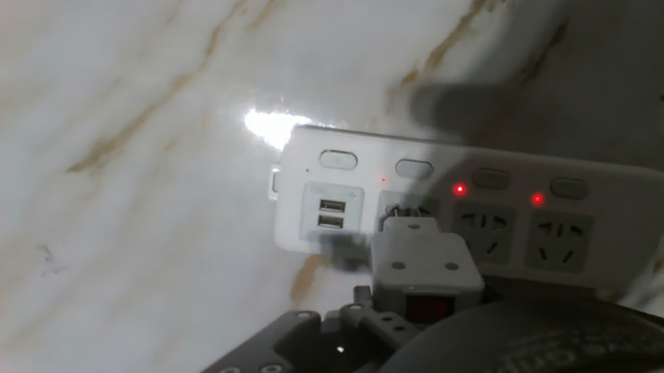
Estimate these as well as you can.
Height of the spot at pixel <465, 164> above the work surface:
0.030 m
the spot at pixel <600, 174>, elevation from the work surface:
0.031 m
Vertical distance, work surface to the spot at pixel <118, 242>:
0.000 m
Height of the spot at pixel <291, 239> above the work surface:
0.029 m
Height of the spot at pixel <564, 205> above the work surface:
0.031 m
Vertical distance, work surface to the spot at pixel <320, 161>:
0.031 m
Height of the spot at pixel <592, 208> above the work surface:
0.031 m
